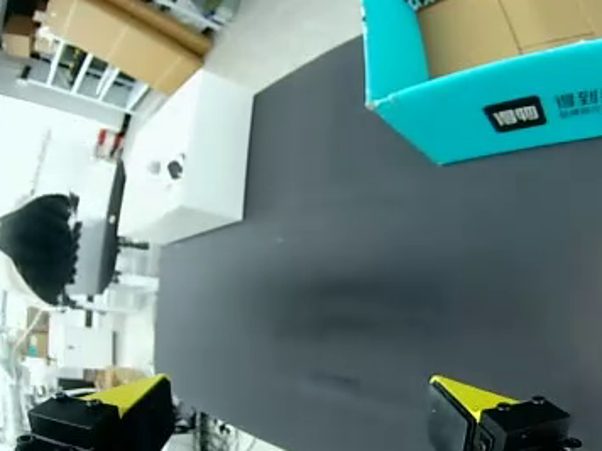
Input: Could you tell me how far apart the spot at pixel (234, 168) and the spot at pixel (396, 190) really are? Tell me briefly.
Output: Roughly 36.2 centimeters.
Input: Could you tell me how far apart the spot at pixel (416, 186) and the open teal box near (570, 114) really are? Tell me briefly.
Output: Roughly 22.1 centimeters.
Input: Could you tell me how far apart the spot at pixel (234, 19) and the spot at pixel (276, 392) really are? Tell me briefly.
Output: Roughly 338.8 centimeters.
Input: Could you tell me how far apart the spot at pixel (333, 311) and the spot at pixel (244, 54) really are? Tell me briefly.
Output: Roughly 262.1 centimeters.
Input: Along the viewing direction, how far away is the open teal box near (570, 114)? Tell me briefly.
Output: Around 26.0 centimeters.
